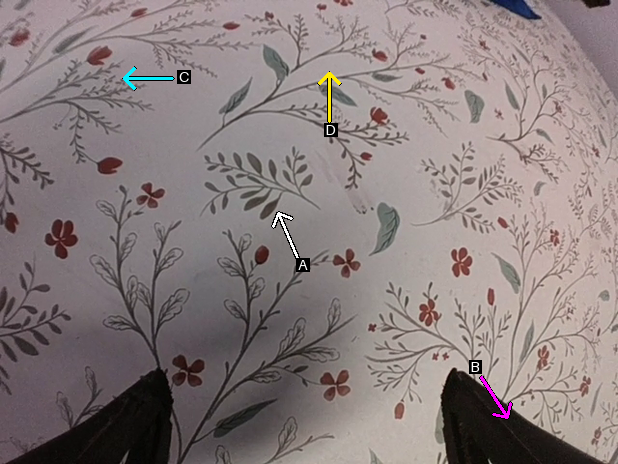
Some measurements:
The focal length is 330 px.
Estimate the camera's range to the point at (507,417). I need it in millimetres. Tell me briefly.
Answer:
61mm or so.
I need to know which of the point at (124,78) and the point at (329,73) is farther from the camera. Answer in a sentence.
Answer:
The point at (329,73) lies farther out.
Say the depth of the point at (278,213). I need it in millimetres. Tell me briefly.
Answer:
Looks like 146mm.
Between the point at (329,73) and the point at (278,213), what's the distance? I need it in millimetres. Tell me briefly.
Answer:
Around 92mm, point to point.
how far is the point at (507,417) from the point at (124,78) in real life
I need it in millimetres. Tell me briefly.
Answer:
Roughly 209mm.
